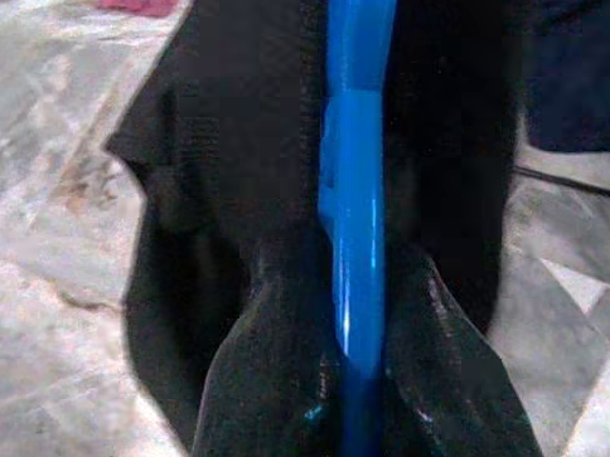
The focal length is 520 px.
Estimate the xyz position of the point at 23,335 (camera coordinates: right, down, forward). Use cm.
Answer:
(-47.6, 18.1, 86.8)

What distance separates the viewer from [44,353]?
0.852 meters

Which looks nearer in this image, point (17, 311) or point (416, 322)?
point (416, 322)

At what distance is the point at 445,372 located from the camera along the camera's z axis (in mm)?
61

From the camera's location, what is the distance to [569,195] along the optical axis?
1210 mm

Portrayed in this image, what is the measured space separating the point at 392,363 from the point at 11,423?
0.890 m

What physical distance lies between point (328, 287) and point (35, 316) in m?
0.955

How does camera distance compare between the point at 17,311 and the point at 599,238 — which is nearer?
the point at 17,311

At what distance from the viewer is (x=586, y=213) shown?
46.27 inches

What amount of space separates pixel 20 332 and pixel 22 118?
59.7 centimetres

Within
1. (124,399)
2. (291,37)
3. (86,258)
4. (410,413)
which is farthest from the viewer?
(86,258)

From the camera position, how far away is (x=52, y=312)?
2.942ft

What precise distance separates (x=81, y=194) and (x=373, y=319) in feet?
3.680

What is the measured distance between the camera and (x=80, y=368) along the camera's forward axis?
0.840 metres

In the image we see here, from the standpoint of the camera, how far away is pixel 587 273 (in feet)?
3.454

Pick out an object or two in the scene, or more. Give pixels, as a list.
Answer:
- hanger (358, 193)

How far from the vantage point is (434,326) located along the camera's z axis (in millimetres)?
66

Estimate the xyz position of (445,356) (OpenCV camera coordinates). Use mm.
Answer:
(17, 16, 62)
